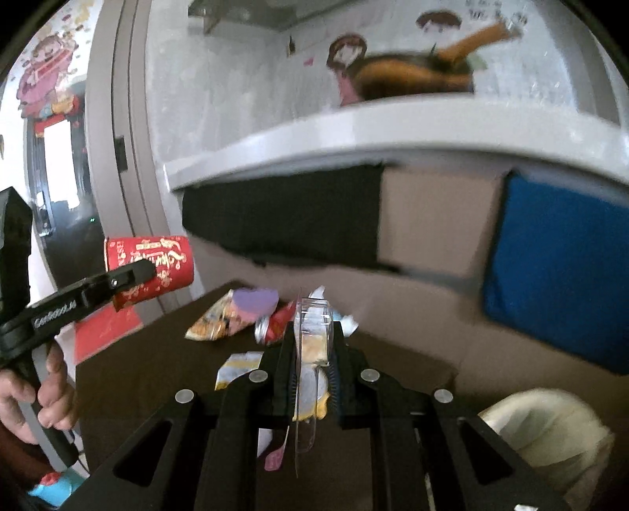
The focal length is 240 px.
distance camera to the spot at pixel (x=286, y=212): 39.4 cm
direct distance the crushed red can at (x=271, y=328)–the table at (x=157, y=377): 23.4 cm
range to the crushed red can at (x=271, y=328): 38.0 cm
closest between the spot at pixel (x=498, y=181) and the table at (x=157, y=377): The spot at pixel (x=498, y=181)
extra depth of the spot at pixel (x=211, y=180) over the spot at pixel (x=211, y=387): 24.2 cm
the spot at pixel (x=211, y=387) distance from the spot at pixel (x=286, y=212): 30.9 cm
